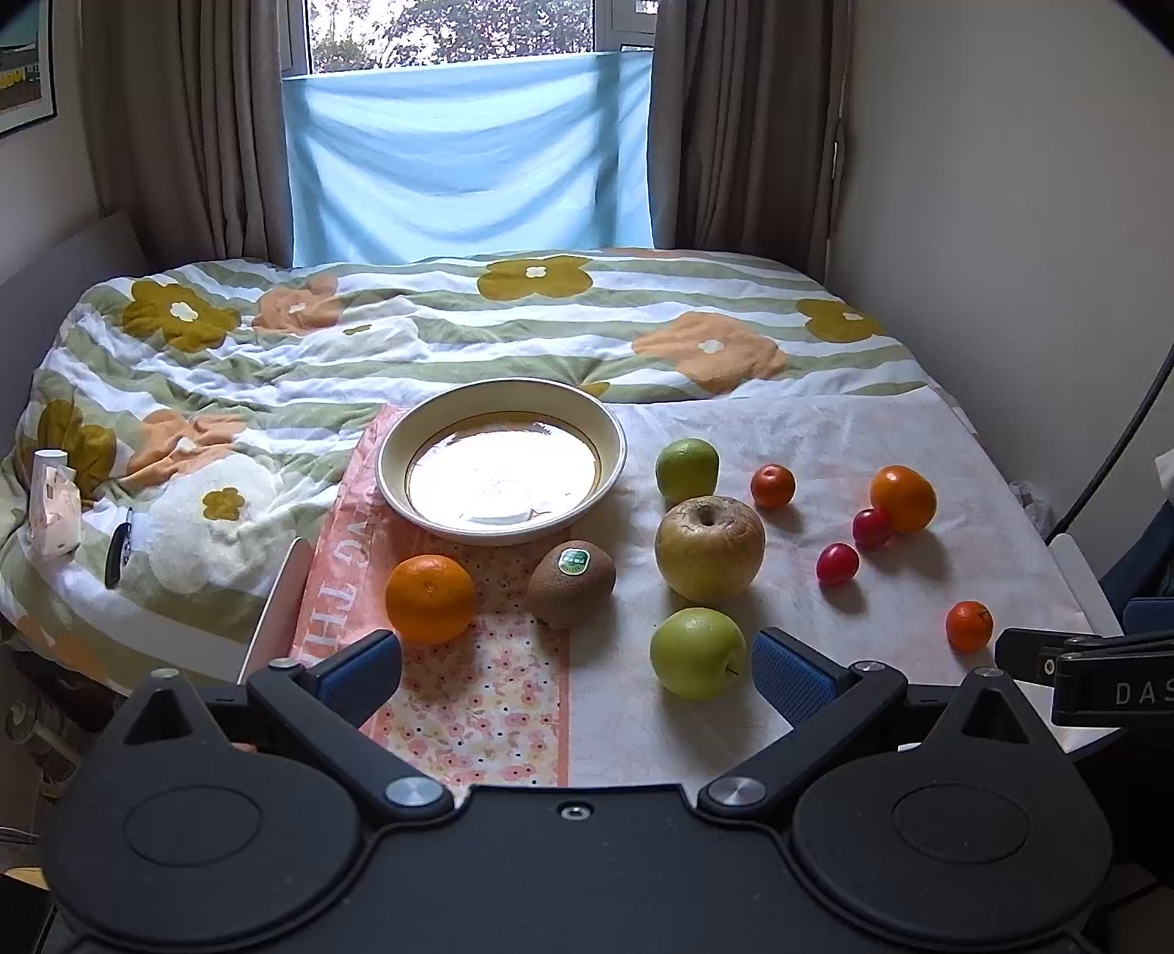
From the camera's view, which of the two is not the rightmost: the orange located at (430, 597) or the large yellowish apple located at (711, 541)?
the orange

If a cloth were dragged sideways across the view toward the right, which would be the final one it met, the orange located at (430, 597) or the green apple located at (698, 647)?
the green apple

